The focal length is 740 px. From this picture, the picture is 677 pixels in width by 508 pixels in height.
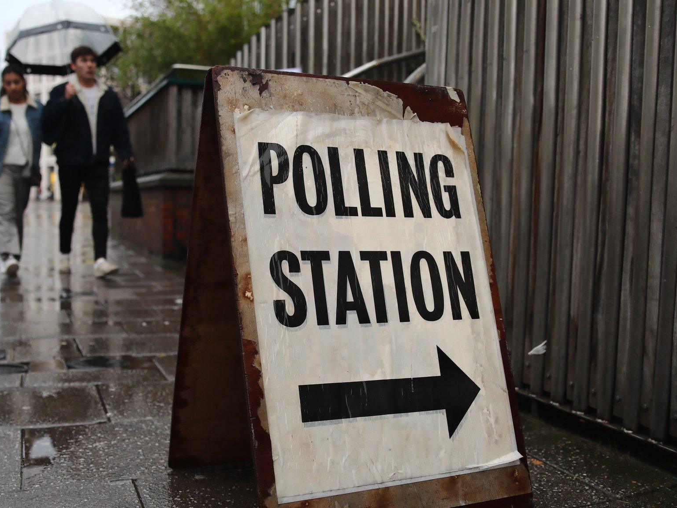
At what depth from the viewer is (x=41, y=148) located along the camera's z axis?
7.50 m

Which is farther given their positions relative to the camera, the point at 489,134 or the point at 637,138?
the point at 489,134

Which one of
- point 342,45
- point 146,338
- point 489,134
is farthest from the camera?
point 342,45

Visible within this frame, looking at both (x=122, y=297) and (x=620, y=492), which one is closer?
(x=620, y=492)

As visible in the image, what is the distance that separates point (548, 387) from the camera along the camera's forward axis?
3.07m

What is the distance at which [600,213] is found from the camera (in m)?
2.81

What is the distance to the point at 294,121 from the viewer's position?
2126 mm

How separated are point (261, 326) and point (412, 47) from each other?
4696mm

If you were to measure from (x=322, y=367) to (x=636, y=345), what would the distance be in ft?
4.21

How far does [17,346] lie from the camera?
451cm

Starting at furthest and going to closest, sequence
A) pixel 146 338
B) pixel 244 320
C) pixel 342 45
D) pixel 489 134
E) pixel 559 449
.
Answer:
pixel 342 45 → pixel 146 338 → pixel 489 134 → pixel 559 449 → pixel 244 320

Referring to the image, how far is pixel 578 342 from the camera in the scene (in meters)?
2.87

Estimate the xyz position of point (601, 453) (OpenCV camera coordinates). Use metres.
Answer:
(0.99, 0.75, 2.75)

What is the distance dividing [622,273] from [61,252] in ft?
20.5

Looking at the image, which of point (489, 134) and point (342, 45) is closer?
point (489, 134)

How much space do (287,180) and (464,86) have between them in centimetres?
176

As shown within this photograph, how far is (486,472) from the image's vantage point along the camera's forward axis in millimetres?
2011

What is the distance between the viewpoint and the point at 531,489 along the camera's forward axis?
217 cm

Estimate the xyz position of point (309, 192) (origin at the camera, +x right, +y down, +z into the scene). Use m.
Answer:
(-0.08, -0.17, 2.08)

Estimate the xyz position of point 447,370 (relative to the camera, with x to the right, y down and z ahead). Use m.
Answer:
(0.31, 0.33, 2.07)

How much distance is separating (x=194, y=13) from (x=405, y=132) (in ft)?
91.9

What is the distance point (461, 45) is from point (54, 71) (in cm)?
792

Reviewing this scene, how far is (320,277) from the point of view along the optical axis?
6.62 feet
